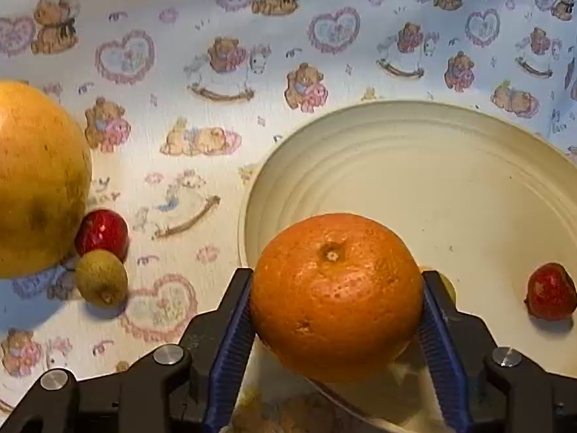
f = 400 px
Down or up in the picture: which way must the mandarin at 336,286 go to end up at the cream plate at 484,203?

Up.

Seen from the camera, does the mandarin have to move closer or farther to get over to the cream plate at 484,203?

Farther.

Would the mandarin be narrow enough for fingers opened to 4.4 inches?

Yes.

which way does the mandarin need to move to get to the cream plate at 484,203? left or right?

Right.

